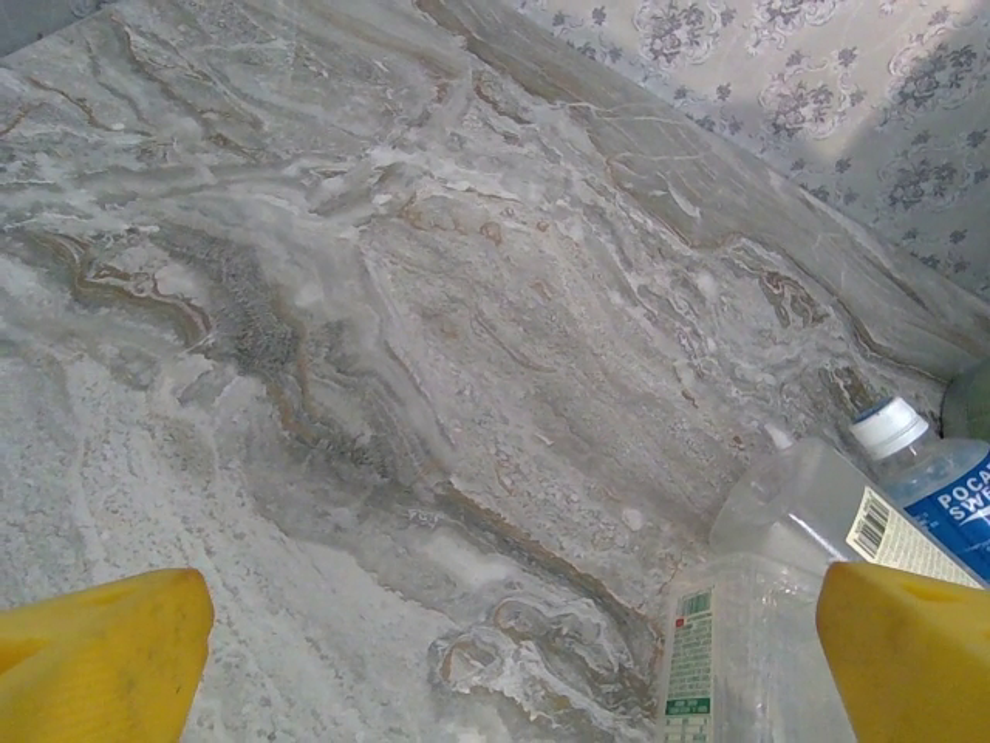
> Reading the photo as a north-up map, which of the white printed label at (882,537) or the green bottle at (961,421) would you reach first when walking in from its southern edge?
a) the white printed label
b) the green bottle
a)
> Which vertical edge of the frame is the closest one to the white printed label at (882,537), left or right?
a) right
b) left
a)
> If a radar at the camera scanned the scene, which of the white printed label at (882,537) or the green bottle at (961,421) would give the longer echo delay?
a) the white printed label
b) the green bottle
b)
